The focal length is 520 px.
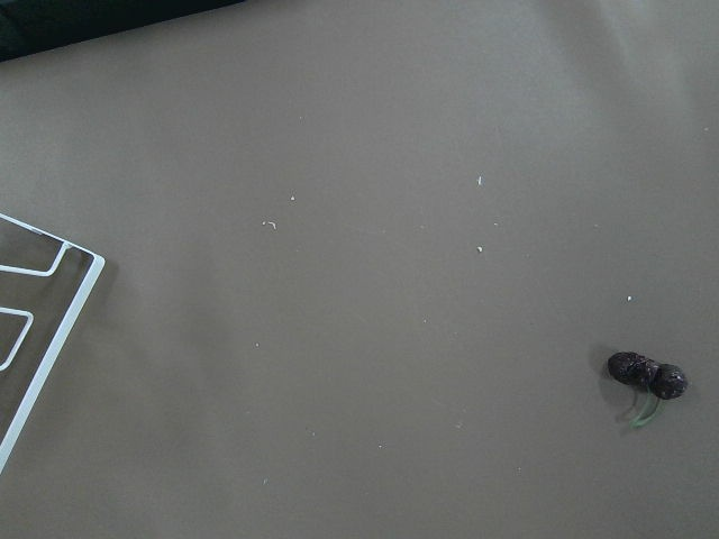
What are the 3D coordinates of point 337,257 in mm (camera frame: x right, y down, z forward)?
(-17, -11, 394)

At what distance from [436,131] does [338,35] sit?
0.115m

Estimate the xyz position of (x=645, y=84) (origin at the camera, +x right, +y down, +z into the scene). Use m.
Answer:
(0.233, -0.153, 0.425)

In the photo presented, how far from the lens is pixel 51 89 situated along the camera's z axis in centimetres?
41.4

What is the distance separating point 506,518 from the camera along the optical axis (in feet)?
1.191

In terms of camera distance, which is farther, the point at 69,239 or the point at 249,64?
the point at 249,64

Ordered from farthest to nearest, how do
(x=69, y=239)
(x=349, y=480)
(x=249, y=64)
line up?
(x=249, y=64) > (x=69, y=239) > (x=349, y=480)

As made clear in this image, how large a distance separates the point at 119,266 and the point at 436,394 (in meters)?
0.252

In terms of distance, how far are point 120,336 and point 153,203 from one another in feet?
0.334

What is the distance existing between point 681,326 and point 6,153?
53.2 cm

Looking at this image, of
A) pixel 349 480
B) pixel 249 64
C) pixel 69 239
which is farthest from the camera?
pixel 249 64

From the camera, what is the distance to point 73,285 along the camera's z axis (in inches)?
15.13

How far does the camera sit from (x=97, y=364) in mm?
376

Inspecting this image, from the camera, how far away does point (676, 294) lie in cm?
39.4

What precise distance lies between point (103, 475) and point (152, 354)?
0.088 meters

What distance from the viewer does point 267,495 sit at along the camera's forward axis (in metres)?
0.362

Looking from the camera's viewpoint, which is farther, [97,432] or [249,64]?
[249,64]

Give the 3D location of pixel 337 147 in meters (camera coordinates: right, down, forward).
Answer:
(-0.018, -0.098, 0.410)

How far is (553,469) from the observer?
1.211 ft

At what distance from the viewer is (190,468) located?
365mm

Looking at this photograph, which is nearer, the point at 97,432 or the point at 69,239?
the point at 97,432

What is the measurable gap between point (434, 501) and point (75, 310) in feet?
0.953

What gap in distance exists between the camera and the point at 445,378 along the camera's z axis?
379 millimetres
